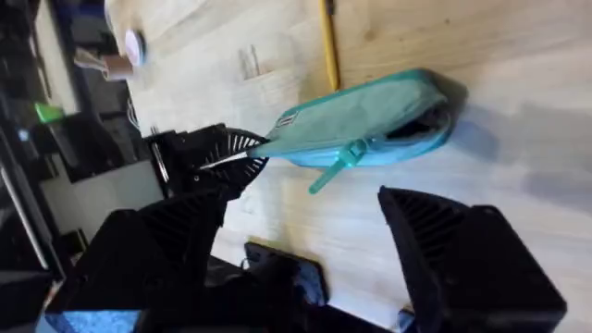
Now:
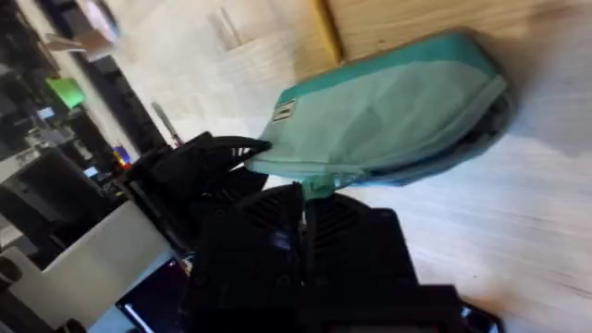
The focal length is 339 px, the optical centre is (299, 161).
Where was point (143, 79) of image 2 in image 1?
[151, 103]
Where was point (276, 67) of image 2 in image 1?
[283, 95]
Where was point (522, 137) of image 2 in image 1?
[456, 150]
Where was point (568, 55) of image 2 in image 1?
[483, 89]
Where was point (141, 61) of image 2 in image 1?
[155, 86]
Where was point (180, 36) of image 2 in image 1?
[205, 66]
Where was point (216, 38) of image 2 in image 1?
[239, 69]
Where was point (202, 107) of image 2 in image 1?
hidden
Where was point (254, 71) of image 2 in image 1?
[264, 98]
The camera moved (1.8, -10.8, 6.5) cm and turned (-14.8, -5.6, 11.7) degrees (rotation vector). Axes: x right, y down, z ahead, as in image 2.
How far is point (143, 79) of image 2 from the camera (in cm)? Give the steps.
Same point in image 1: (151, 103)
Lens distortion: small
Corrected for the turn = (151, 103) rotated by (14.8, 5.6, -11.7) degrees = (162, 42)
Disparity in y = 42 − 79 = -37 px
Pixels from centre = 42 − 161 = -119 px
Depth = (focal length × move down − pixels from centre × move ahead) / disparity = (339 × (-10.8) − (-119) × 6.5) / (-37) = (-3661.2 − (-773.5)) / (-37) = -2887.7 / (-37) = 78.0 cm
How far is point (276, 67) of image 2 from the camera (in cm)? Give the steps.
Same point in image 1: (283, 95)
Lens distortion: small
Corrected for the turn = (283, 95) rotated by (14.8, 5.6, -11.7) degrees = (292, 0)
Disparity in y = 0 − 67 = -67 px
Pixels from centre = 0 − 161 = -161 px
Depth = (focal length × move down − pixels from centre × move ahead) / disparity = (339 × (-10.8) − (-161) × 6.5) / (-67) = (-3661.2 − (-1046.5)) / (-67) = -2614.7 / (-67) = 39.0 cm
